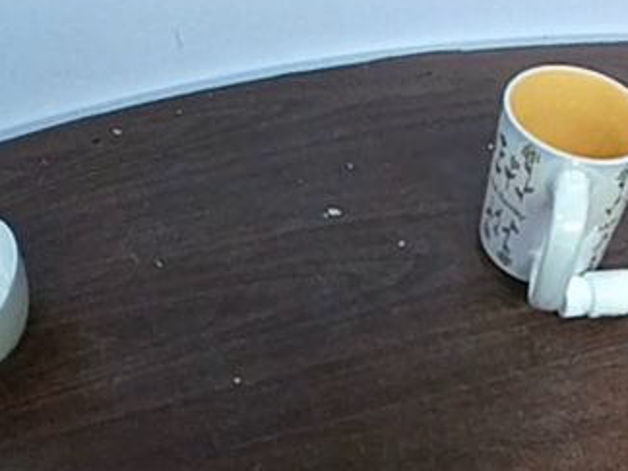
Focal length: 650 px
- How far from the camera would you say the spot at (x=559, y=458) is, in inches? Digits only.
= 13.1
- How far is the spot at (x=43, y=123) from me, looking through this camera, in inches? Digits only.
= 22.9
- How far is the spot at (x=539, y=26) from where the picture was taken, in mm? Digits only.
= 613
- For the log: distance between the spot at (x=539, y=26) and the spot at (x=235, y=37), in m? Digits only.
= 0.298
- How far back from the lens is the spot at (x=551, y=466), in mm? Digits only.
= 329
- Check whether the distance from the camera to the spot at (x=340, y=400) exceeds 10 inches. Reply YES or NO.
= YES
